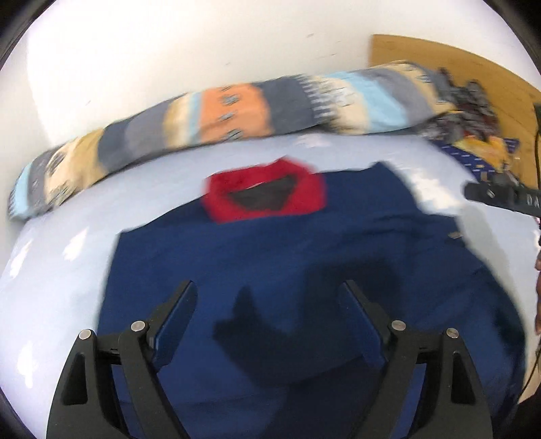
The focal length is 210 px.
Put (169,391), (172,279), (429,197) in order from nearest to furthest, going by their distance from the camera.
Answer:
1. (169,391)
2. (172,279)
3. (429,197)

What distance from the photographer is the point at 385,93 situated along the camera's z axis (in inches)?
18.50

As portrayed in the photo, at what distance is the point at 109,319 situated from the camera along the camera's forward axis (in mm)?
179

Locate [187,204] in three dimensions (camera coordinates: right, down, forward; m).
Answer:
(-0.132, -0.037, 0.319)

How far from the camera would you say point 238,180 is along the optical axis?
35.0 centimetres

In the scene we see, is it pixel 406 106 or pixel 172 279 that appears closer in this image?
pixel 172 279

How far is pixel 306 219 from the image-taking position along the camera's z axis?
26.2cm

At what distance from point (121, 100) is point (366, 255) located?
3.811ft

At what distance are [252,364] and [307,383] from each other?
0.171 feet

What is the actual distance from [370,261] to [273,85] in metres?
0.507

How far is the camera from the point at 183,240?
0.864ft

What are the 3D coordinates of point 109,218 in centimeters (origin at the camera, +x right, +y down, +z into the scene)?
(-33.2, -1.8, 34.2)

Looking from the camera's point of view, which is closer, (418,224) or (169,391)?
(169,391)

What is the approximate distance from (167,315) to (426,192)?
0.429 m

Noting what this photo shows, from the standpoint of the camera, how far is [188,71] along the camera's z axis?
28.49 inches

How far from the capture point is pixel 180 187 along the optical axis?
383 millimetres

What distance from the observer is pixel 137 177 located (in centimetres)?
44.2

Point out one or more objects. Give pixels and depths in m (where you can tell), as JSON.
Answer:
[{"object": "red collar", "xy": [267, 196], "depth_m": 0.312}, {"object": "navy blue garment", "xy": [304, 257], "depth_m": 0.230}, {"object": "pale blue bed sheet", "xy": [51, 270]}]
